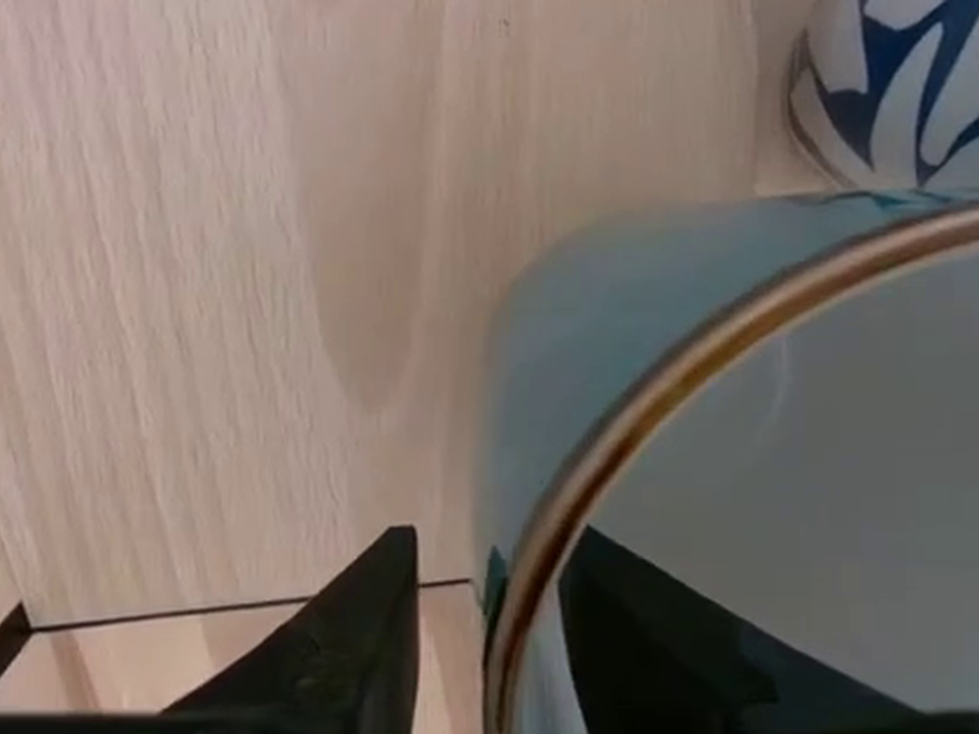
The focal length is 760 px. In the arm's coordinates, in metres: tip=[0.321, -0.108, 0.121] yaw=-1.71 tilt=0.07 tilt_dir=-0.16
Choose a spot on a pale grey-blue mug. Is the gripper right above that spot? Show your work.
Pale grey-blue mug: pixel (851, 490)
Where the gripper would land: (497, 554)
Gap right in the picture ~ 0.062 m
Gap up in the picture ~ 0.002 m
Picture right, in the arm's axes = (cos(yaw), sin(yaw)) = (cos(-1.71), sin(-1.71)) = (-0.139, -0.990)
Picture up, in the arm's axes = (-sin(yaw), cos(yaw)) = (0.990, -0.139)
Move = gap right * picture right + gap up * picture up = 0.062 * (-0.139, -0.990) + 0.002 * (0.990, -0.139) = (-0.007, -0.062) m
Target = tip + move = (0.321, -0.108) + (-0.007, -0.062) = (0.314, -0.170) m
Distance to move = sqrt((-0.007)**2 + (-0.062)**2) = 0.062 m
Lined up (within 0.02 m)? 0.062 >= 0.02, so no
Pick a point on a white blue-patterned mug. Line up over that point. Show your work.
White blue-patterned mug: pixel (945, 94)
Where the gripper would land: (497, 554)
Gap right in the picture ~ 0.082 m
Gap up in the picture ~ 0.068 m
Picture right, in the arm's axes = (cos(yaw), sin(yaw)) = (cos(-1.71), sin(-1.71)) = (-0.139, -0.990)
Picture up, in the arm's axes = (-sin(yaw), cos(yaw)) = (0.990, -0.139)
Move = gap right * picture right + gap up * picture up = 0.082 * (-0.139, -0.990) + 0.068 * (0.990, -0.139) = (0.056, -0.091) m
Target = tip + move = (0.321, -0.108) + (0.056, -0.091) = (0.377, -0.199) m
Distance to move = sqrt(0.056**2 + (-0.091)**2) = 0.107 m
Lined up before moving (within 0.02 m)? 0.107 >= 0.02, so no
